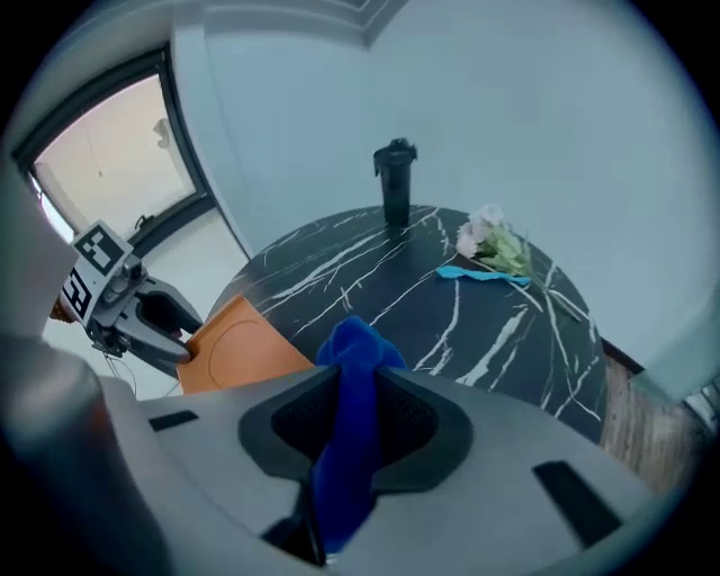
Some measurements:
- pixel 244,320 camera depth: 0.185 metres.
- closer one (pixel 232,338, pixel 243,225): Pixel 232,338.
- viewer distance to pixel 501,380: 0.152 metres.
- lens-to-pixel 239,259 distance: 0.909 metres.
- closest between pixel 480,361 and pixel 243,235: Pixel 480,361.
